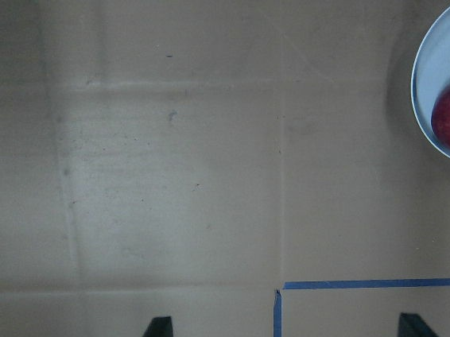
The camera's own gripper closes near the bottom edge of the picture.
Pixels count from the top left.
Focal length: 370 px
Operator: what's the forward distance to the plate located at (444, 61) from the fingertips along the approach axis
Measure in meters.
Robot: 0.245 m
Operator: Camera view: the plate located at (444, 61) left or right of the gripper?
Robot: right
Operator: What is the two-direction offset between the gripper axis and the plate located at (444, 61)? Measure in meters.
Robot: right 0.186 m; up 0.174 m
